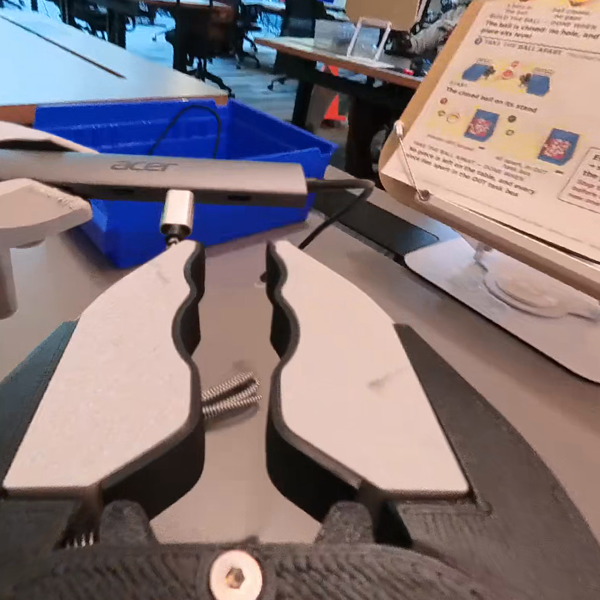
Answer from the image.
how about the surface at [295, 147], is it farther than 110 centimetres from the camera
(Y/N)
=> N.
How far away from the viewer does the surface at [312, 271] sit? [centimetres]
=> Approx. 11.3 centimetres.
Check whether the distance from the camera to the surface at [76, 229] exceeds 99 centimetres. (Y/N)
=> N.
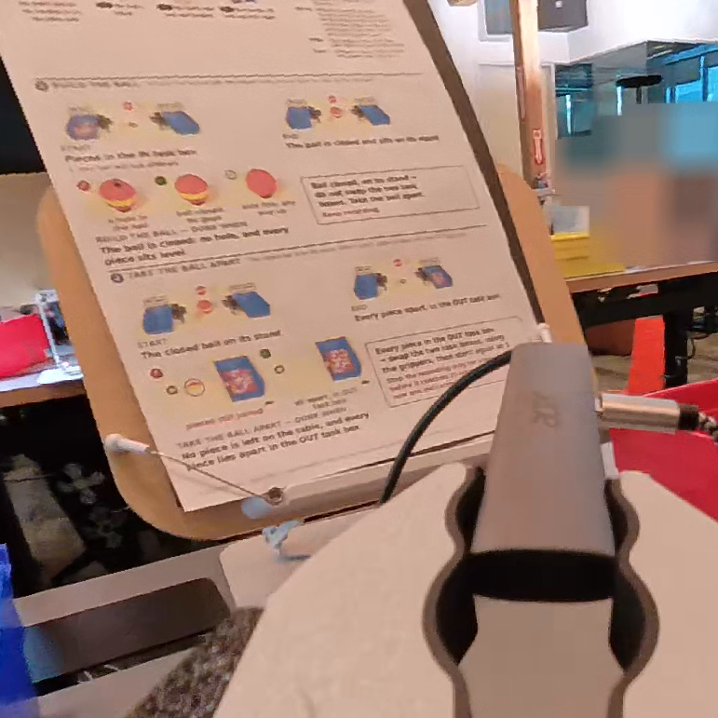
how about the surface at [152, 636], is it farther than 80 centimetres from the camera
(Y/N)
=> N.
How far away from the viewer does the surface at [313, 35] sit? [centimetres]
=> Approx. 63.1 centimetres.
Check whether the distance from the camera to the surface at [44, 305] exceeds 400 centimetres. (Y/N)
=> N.
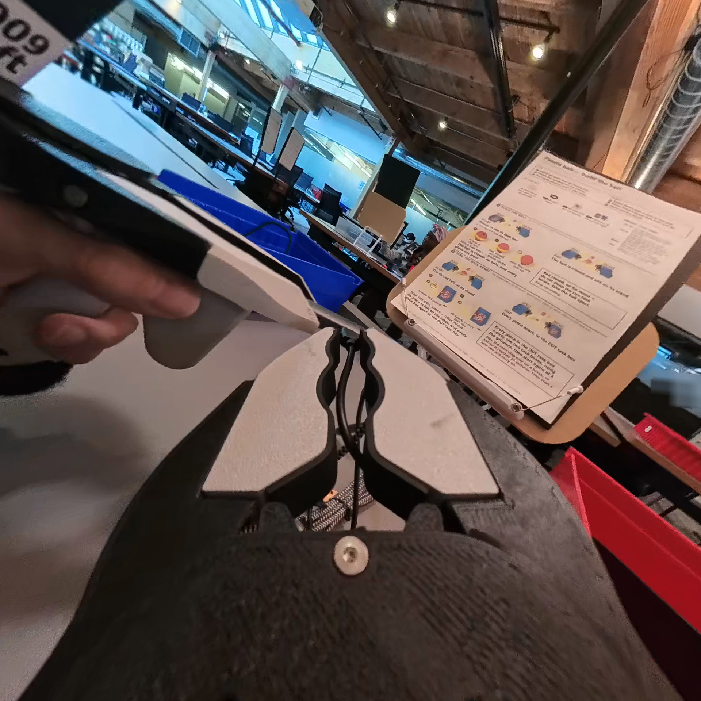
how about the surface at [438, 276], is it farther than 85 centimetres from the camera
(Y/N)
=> N.
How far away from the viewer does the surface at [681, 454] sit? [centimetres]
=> Approx. 126.8 centimetres.
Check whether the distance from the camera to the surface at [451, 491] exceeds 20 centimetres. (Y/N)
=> N.
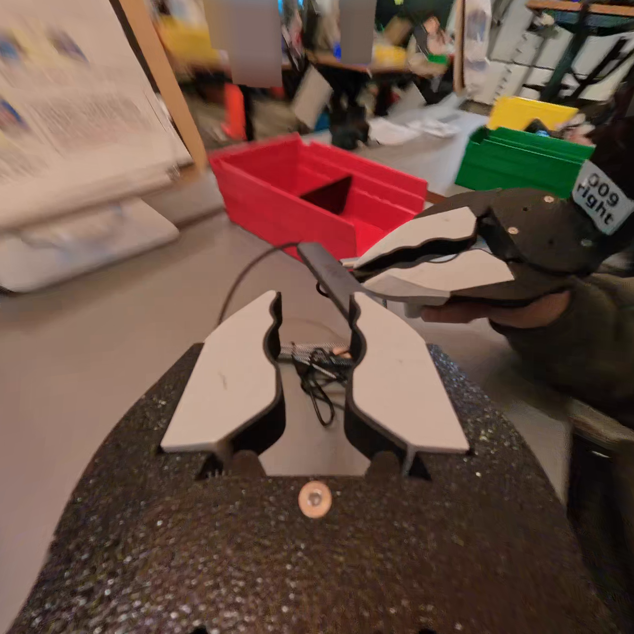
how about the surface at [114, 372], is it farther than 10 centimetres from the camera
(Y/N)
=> Y.
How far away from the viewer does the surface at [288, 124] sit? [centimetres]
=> Approx. 356.8 centimetres.
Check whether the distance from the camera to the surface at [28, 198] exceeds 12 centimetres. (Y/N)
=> Y.
